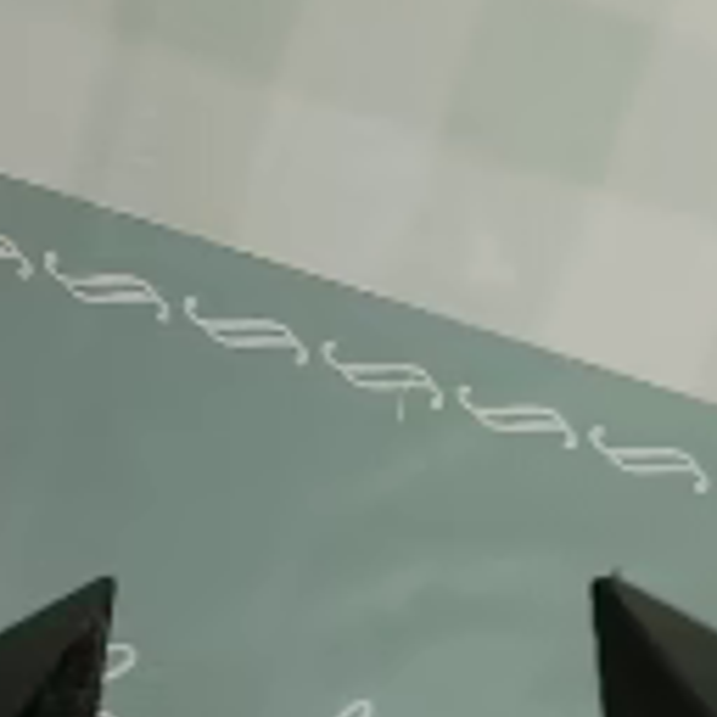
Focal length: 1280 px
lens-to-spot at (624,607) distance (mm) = 182
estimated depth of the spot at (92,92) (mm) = 309
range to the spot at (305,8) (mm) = 303
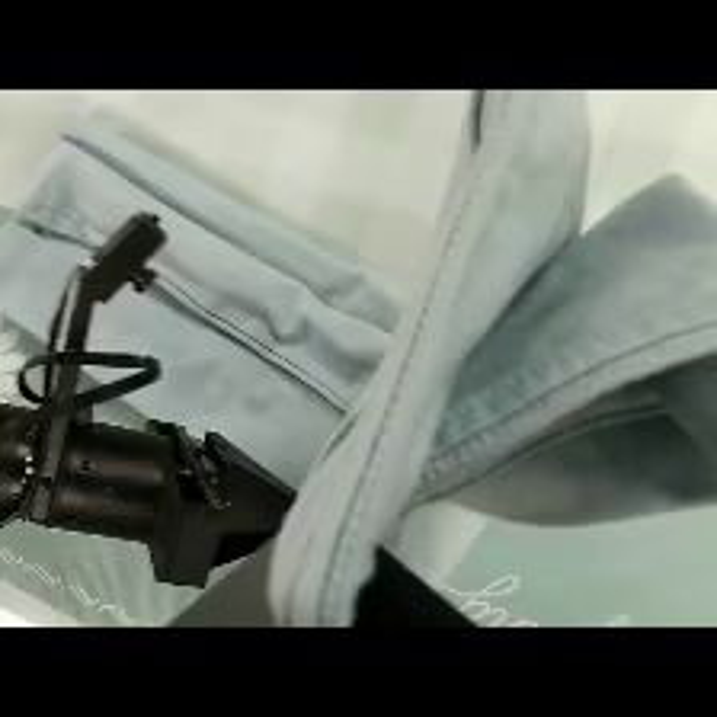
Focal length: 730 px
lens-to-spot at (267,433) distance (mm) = 495
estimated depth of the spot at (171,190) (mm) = 515
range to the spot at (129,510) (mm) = 358
